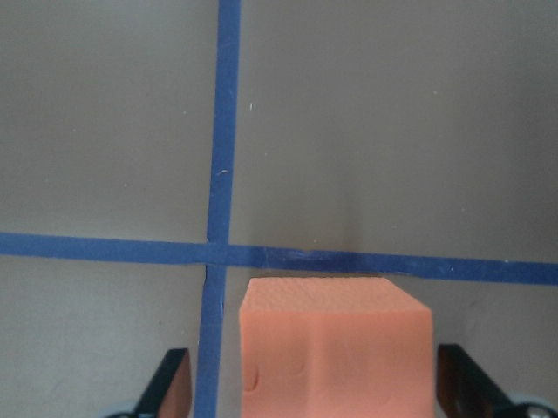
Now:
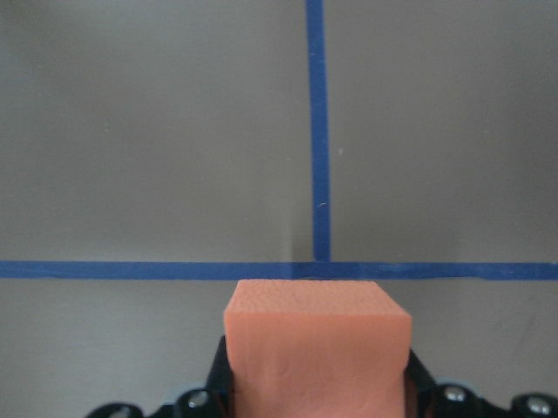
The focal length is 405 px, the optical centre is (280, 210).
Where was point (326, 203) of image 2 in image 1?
[226, 171]
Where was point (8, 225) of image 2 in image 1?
out of view
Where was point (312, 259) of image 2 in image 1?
[205, 240]
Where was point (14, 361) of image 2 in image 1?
out of view
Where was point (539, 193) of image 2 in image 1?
[493, 173]
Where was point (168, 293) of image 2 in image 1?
[24, 274]
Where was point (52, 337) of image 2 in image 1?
out of view
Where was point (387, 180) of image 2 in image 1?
[304, 146]
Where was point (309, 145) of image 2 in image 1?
[209, 97]
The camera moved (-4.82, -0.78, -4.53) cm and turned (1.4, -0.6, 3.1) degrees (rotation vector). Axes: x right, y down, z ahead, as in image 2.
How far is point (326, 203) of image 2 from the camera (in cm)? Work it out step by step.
Same point in image 1: (226, 171)
Lens distortion: small
Corrected for the turn = (226, 171) rotated by (-1.4, 0.6, -3.1) degrees = (229, 184)
Shift in x = 229 - 326 = -97 px
Pixels from centre = 229 - 280 = -51 px
Depth = (focal length × move right - pixels from centre × move ahead) / shift = (405 × (-4.82) - (-51) × (-4.53)) / (-97) = (-1952.1 - 231.03) / (-97) = -2183.13 / (-97) = 22.5 cm
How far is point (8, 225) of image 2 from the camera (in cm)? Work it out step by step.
Same point in image 1: out of view, so can't triangulate
Estimated depth ≈ 22.9 cm
